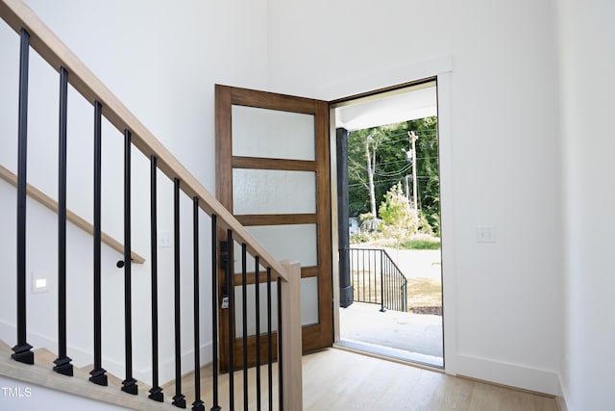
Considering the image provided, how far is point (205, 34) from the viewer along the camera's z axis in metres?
2.91

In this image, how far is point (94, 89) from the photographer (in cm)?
92

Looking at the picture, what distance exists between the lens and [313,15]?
10.7 feet

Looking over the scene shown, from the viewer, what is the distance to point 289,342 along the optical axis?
1.66m

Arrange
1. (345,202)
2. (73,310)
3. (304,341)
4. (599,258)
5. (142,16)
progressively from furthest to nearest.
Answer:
1. (345,202)
2. (304,341)
3. (142,16)
4. (73,310)
5. (599,258)

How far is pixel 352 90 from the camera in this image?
119 inches

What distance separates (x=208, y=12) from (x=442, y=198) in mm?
2367

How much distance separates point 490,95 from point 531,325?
1.52 metres

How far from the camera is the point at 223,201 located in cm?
267

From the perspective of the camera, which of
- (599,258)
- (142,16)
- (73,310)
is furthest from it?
(142,16)

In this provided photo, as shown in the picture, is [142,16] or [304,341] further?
[304,341]

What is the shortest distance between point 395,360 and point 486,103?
1985 millimetres

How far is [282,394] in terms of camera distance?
66.1 inches

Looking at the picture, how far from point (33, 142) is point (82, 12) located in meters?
0.85

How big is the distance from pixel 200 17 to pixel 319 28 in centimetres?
103

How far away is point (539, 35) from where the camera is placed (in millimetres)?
2283

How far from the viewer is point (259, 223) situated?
2.86 meters

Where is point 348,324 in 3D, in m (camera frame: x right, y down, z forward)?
(0.46, 1.33, 4.06)

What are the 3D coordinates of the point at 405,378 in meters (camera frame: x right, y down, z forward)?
(0.67, 1.20, 2.51)

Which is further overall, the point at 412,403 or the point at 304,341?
the point at 304,341

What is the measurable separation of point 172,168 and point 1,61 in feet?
4.95

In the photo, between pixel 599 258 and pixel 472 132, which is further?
pixel 472 132

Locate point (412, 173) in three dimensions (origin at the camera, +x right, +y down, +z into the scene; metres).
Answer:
(2.27, -0.68, 7.82)
